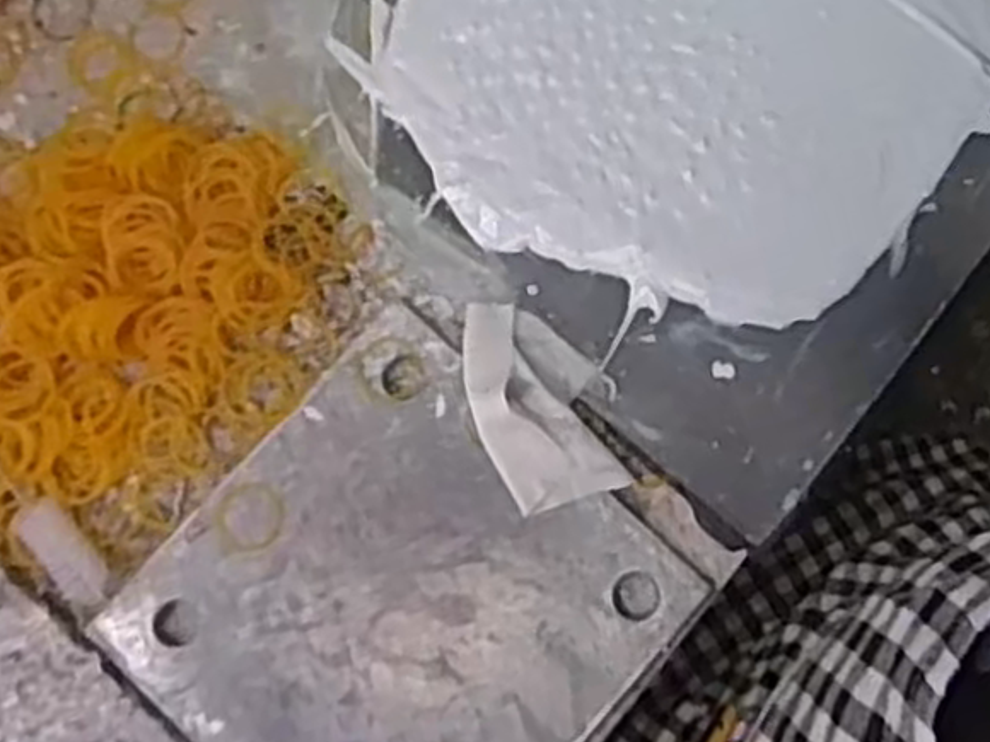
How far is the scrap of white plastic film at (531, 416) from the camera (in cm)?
52.5
